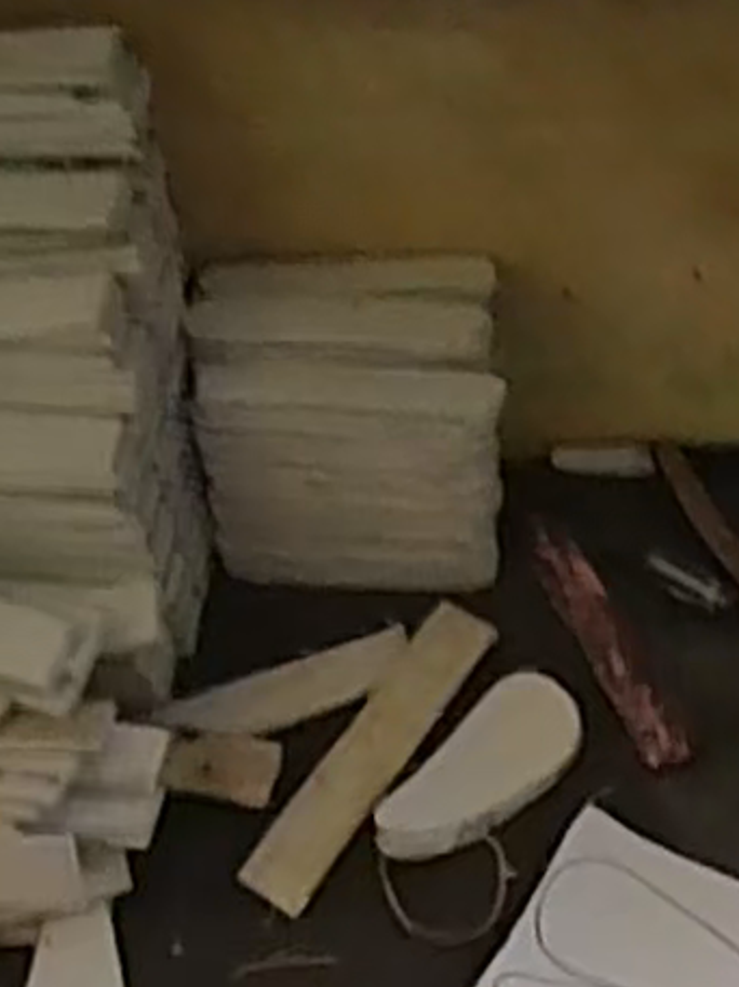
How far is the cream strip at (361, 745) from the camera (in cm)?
43.9
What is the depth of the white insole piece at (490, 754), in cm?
42.2
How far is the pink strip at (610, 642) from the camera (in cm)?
46.3
